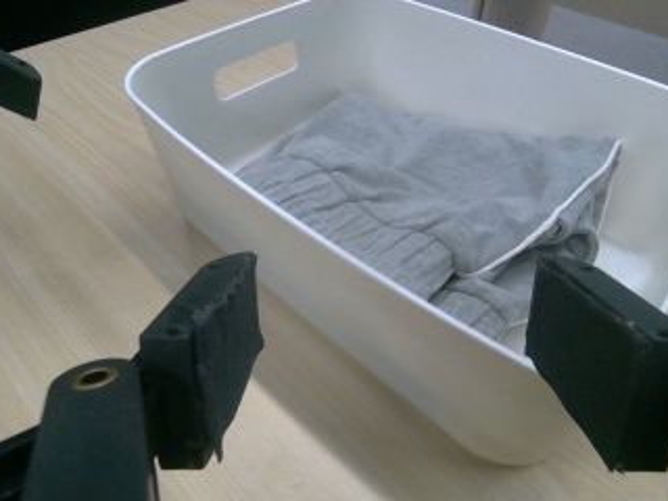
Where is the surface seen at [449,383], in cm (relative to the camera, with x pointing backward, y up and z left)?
(-16.2, -4.8, -4.2)

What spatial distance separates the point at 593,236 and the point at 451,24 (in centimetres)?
16.9

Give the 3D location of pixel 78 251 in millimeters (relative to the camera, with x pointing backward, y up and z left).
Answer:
(-284, -1, 156)

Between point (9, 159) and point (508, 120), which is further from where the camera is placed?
point (9, 159)

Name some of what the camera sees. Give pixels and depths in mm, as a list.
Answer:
- tub [349,282]: 166 mm
- garment [433,178]: 292 mm

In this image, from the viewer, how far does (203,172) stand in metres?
0.201

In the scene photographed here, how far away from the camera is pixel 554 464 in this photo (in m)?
0.197

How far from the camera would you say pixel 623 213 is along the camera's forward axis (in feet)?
0.895

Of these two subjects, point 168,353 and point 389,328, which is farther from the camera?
point 389,328

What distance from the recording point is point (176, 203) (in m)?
0.310

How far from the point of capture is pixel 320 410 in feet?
0.708

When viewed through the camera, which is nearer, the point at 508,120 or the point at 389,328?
the point at 389,328

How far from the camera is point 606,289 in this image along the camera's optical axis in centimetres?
7.7

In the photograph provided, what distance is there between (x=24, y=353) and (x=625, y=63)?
7.958ft

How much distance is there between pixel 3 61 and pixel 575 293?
246 mm

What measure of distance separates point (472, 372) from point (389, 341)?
3.9cm

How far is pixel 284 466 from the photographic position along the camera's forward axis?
0.200 m

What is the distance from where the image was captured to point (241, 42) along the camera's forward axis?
285mm
